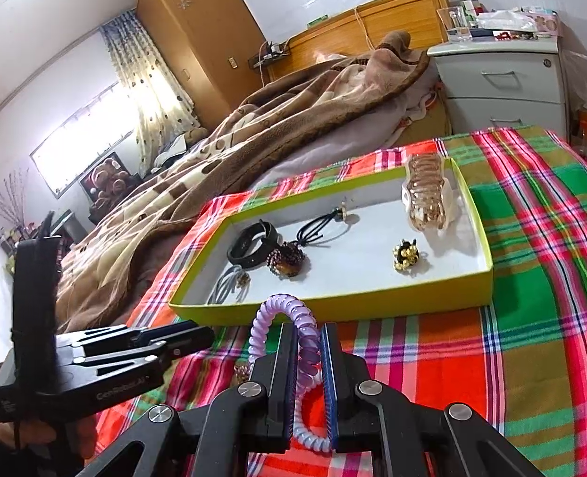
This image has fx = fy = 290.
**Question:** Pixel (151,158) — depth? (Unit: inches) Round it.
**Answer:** ~88 inches

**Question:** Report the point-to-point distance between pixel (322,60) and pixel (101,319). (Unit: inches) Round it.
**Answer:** ~65 inches

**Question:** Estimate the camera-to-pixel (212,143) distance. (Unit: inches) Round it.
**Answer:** ~45 inches

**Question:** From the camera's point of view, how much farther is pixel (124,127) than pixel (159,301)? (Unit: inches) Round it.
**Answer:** ~71 inches

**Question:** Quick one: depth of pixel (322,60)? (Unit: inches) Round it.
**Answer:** ~58 inches

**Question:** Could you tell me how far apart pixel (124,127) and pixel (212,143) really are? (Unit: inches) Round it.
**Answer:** ~66 inches

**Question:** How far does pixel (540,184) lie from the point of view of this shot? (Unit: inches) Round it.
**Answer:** ~8 inches

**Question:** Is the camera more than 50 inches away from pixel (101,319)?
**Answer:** No

